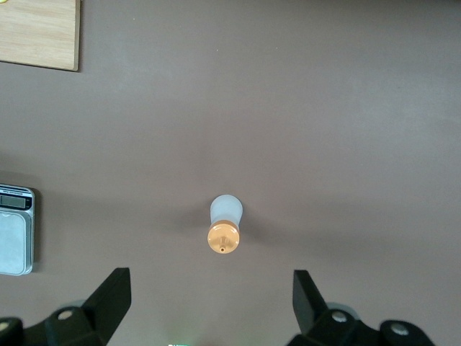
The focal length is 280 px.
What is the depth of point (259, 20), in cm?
54.6
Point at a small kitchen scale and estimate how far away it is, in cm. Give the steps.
Location: (16, 198)
Opposite edges: (17, 187), (17, 274)
Apparent size = 274 − 187 = 87 px
Actual size ≈ 19.6 cm
Depth = focal length × actual size ÷ apparent size = 280 × 19.6 ÷ 87 = 63.1 cm
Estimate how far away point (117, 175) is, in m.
0.606
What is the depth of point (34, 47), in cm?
54.3
